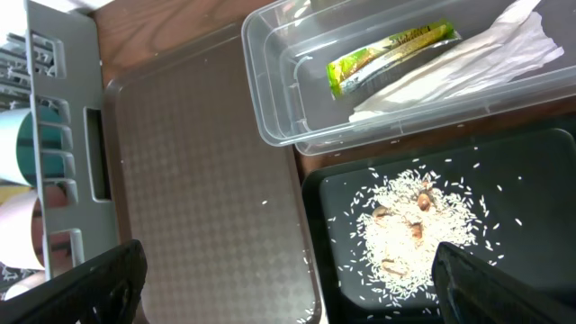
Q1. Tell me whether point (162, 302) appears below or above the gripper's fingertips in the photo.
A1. below

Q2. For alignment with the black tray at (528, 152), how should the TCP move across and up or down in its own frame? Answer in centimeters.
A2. right 23.2 centimetres, down 3.7 centimetres

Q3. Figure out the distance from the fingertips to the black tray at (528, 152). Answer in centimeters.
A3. 30.0 centimetres

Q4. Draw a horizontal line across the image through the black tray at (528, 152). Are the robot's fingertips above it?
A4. no

